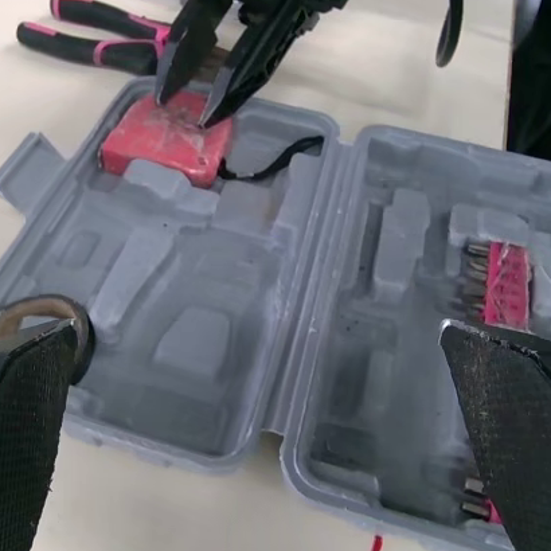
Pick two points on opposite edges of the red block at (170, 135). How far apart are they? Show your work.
True size ≈ 5.8 cm
Edge pixels: (116, 127), (228, 145)
Apparent size = √((228 − 116)² + (145 − 127)²) = 113 px
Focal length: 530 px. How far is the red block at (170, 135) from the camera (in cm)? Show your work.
Distance = focal length × true size / apparent size = 530 × 5.8 / 113 = 27.2 cm
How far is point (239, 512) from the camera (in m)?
0.18
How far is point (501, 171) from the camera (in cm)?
26.5
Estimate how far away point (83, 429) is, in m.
0.18
